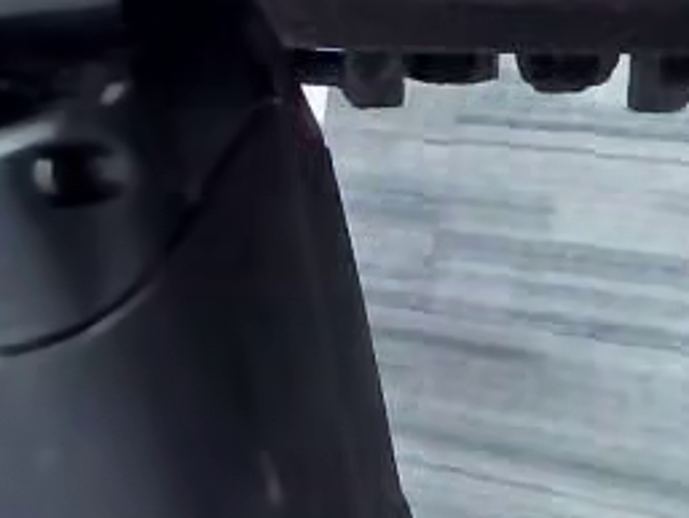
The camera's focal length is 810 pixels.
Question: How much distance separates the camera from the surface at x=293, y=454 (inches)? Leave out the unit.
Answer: 2.5

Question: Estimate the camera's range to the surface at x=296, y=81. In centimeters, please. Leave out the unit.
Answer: 7.0

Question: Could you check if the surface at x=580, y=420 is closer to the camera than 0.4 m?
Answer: no

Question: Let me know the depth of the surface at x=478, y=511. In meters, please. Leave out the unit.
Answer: 0.656

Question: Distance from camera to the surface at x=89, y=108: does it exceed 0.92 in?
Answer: yes

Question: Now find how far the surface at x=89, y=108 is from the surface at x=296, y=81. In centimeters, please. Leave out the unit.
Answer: 2.3

